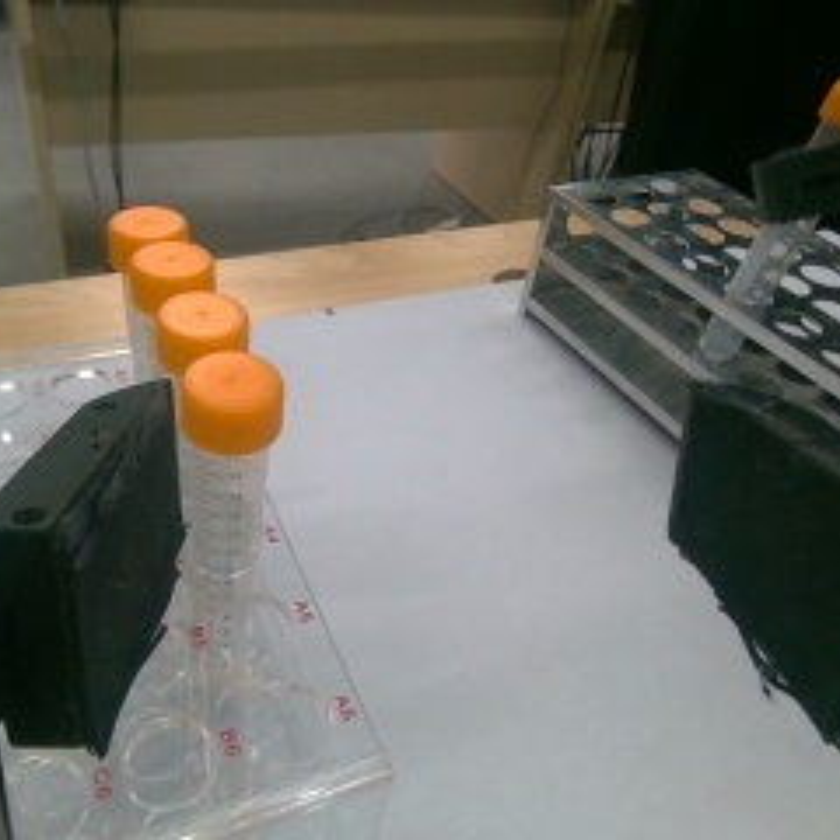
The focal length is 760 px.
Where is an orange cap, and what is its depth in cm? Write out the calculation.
Pixel: (232, 383)
Edges: (231, 351), (231, 453)
Span in the image = 453 - 351 = 102 px
Actual span ≈ 2.1 cm
Depth = focal length * actual span / span in the image = 760 * 2.1 / 102 = 15.6 cm
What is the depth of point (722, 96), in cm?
130.7
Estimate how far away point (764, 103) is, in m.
1.232
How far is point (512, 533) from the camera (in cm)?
29.2
